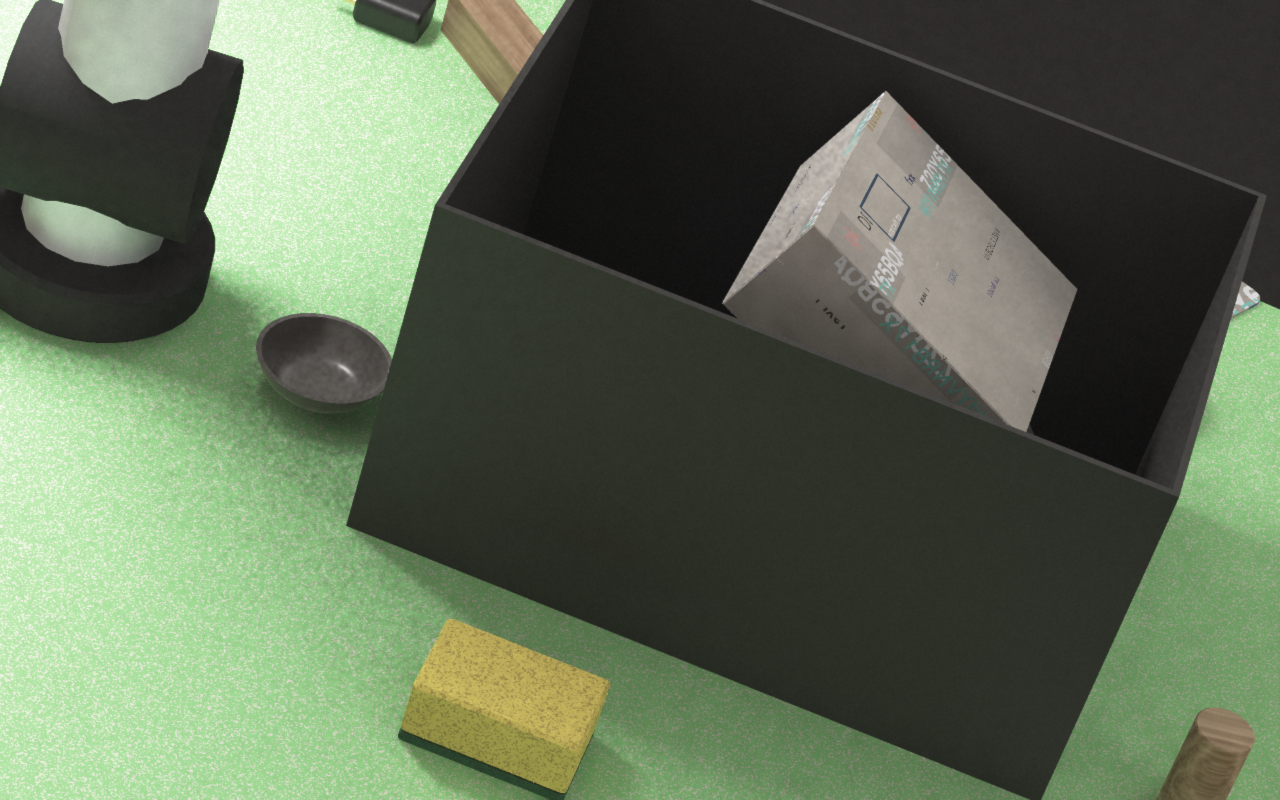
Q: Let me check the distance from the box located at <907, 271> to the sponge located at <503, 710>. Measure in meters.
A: 0.32
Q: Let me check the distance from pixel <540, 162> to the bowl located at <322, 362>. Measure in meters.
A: 0.19
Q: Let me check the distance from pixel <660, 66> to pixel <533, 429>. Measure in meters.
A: 0.30
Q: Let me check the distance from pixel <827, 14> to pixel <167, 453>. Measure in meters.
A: 2.27
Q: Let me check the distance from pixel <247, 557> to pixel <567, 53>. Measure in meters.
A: 0.36
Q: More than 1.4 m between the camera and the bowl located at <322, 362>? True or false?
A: True.
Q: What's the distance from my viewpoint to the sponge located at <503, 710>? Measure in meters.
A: 1.89
